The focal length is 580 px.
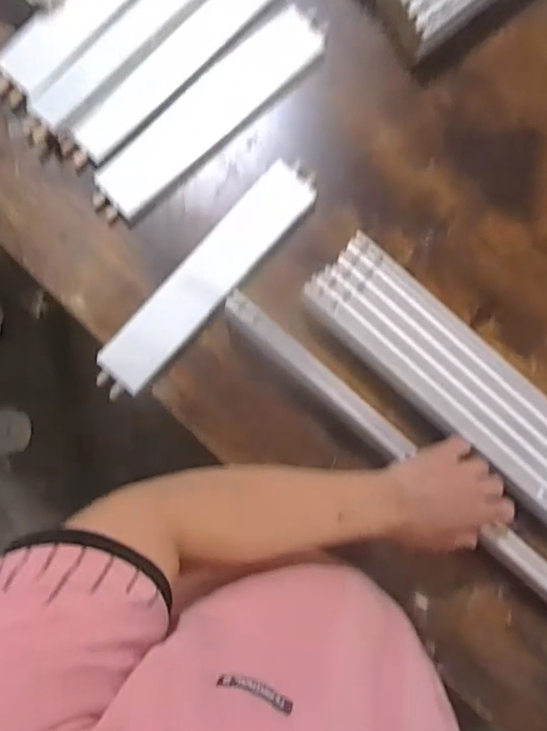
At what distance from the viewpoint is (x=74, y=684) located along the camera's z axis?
0.751 feet

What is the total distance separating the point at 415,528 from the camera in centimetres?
50.3

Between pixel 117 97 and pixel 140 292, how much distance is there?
210mm

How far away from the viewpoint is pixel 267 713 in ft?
0.822

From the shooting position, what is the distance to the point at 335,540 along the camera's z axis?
45.8cm

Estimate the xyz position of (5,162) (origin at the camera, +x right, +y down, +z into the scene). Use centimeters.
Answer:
(-29.3, -22.0, 64.2)

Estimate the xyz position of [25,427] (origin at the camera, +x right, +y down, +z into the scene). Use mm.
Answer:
(-646, 163, 1477)

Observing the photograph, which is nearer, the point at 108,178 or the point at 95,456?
the point at 108,178

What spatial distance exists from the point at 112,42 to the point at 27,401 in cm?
107.2

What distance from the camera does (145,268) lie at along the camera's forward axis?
0.642 m

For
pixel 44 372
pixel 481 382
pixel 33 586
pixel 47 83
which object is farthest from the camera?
pixel 44 372

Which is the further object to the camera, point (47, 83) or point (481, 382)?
point (47, 83)

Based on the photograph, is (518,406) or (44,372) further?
(44,372)

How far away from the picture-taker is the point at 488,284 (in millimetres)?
653

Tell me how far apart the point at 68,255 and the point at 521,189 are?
0.507 metres

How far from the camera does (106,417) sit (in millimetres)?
1614

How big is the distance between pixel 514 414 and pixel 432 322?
12.4 cm

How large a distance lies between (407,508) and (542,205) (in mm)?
389

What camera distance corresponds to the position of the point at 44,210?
63.6cm

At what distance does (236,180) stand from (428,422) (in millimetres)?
336

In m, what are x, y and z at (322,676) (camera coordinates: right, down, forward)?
(0.027, 0.168, 0.300)

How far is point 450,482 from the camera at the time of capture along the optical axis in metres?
0.529

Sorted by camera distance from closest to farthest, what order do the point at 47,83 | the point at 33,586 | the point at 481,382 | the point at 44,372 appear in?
the point at 33,586 < the point at 481,382 < the point at 47,83 < the point at 44,372
